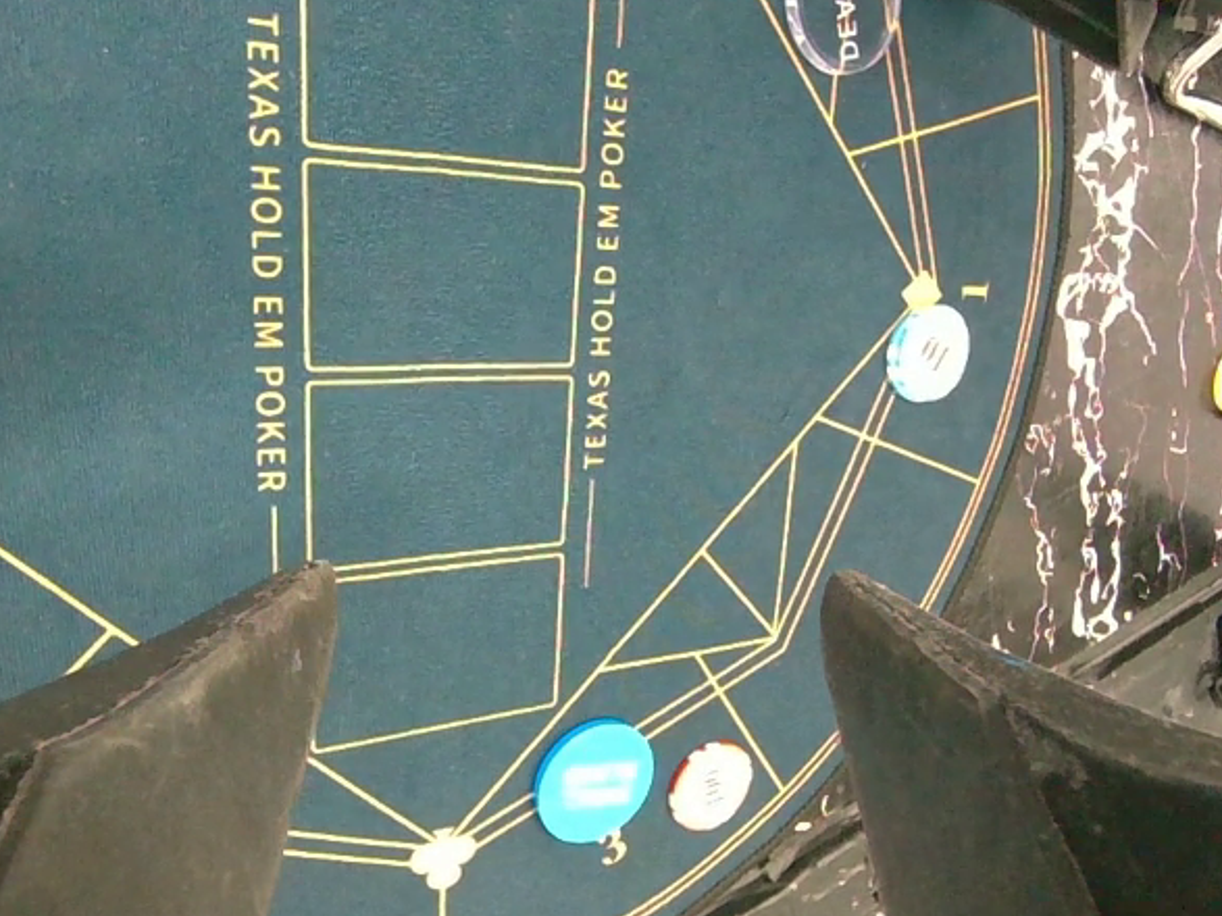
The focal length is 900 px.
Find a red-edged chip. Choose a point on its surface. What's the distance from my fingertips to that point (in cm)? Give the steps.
Where the fingertips would meet: pixel (572, 584), depth: about 14.9 cm
Red-edged chip: pixel (708, 787), depth: about 37.9 cm
Forward = object depth - fingertip depth = 37.9 - 14.9 = 23.0 cm
Right of the fingertips: about 5.4 cm
Down from the fingertips: about 11.4 cm
Straight-line distance = sqrt(forward^2 + right^2 + down^2) = sqrt(23.0^2 + 5.4^2 + 11.4^2) = 26.2 cm
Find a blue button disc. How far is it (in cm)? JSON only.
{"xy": [592, 777], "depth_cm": 34.5}
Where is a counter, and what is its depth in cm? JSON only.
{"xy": [1137, 511], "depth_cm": 49.7}
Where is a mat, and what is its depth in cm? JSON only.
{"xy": [36, 448], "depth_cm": 23.7}
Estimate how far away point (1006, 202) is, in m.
0.386
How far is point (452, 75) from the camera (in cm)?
26.5
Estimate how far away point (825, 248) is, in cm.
34.5
